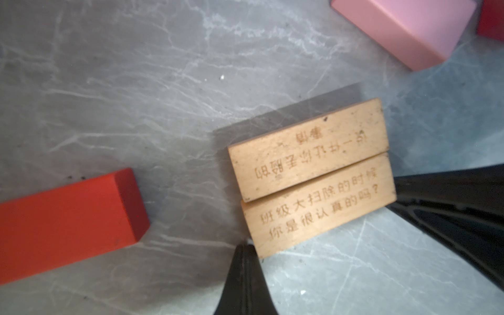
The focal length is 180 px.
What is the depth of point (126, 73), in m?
0.08
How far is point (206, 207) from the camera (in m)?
0.09
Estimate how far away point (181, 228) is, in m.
0.09
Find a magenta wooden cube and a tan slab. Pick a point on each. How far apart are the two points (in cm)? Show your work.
Magenta wooden cube: at (417, 29), depth ≈ 8.1 cm
Tan slab: at (296, 213), depth ≈ 8.3 cm
Offset in the image plane ≈ 9.7 cm
Depth offset = 8.3 - 8.1 = 0.2 cm
Total distance = √(offset in the image plane² + depth offset²) = √(9.7² + 0.2²) = 9.7 cm
